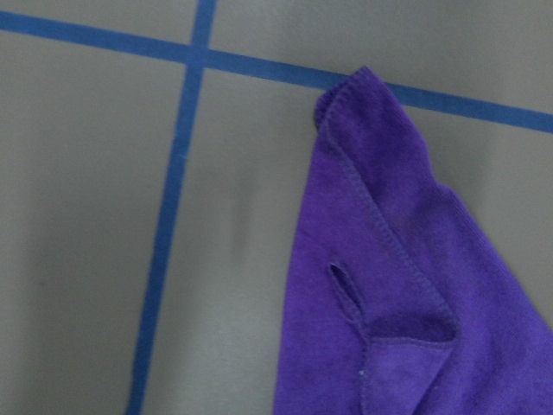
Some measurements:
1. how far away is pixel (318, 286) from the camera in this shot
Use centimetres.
21.9 centimetres
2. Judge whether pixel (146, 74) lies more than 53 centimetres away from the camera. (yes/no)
no
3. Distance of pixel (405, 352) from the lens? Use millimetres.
213 millimetres
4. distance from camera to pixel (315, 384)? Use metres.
0.224 metres
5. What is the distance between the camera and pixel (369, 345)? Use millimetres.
217 millimetres
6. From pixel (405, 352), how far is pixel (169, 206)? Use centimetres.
15.0 centimetres
